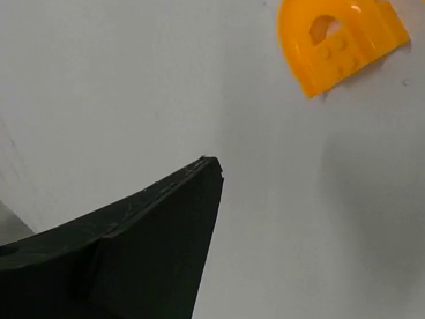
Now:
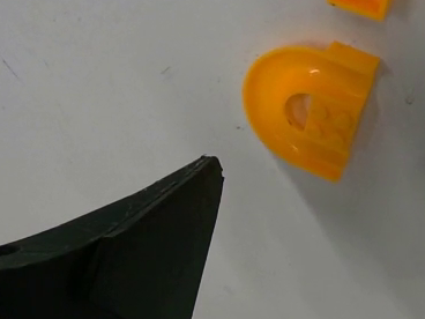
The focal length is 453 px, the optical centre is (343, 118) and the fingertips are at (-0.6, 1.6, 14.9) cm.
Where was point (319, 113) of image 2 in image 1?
[336, 42]
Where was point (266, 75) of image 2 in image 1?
out of view
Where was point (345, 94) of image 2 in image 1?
[366, 42]
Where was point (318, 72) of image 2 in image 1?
[358, 10]
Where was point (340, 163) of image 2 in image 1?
[322, 86]
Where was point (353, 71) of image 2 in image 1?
[385, 31]
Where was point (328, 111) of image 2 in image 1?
[344, 45]
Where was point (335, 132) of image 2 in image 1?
[337, 65]
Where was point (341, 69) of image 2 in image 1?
[376, 23]
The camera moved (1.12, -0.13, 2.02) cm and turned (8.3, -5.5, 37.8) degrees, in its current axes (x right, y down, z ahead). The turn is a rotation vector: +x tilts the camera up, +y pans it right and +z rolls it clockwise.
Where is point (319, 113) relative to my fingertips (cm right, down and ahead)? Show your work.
Match in image 1: (336, 42)
Lens distortion: small
Corrected for the turn = (336, 42) rotated by (-8.3, 5.5, -37.8) degrees = (353, 110)
Parallax in x = 353 − 319 = 34 px
Pixels from centre = 353 − 343 = 10 px
Depth = (focal length × move right − pixels from centre × move ahead) ÷ parallax = (453 × 1.12 − 10 × 2.02) ÷ 34 = (507.36 − 20.2) ÷ 34 = 487.16 ÷ 34 = 14.3 cm
Right of the camera = (x − centre x) × depth ÷ focal length = (319 − 343) × 14.3 ÷ 453 = -0.8 cm
Down from the camera = (y − centre y) × depth ÷ focal length = (113 − 118) × 14.3 ÷ 453 = -0.2 cm
Offset = (right, down, depth) − fingertips = (-0.8, -0.2, 14.3) − (-0.6, 1.6, 14.9) = (-0.2, -1.8, -0.6) cm
Between the fingers? maybe
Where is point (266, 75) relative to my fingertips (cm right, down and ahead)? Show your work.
Match in image 1: out of view, so can't triangulate
Depth by eye ≈ 14.4 cm
Right of the camera = (x − centre x) × depth ÷ focal length = (266 − 343) × 14.4 ÷ 453 = -2.4 cm
Down from the camera = (y − centre y) × depth ÷ focal length = (75 − 118) × 14.4 ÷ 453 = -1.4 cm
Offset = (right, down, depth) − fingertips = (-2.4, -1.4, 14.4) − (-0.6, 1.6, 14.9) = (-1.8, -3.0, -0.5) cm
Between the fingers? no
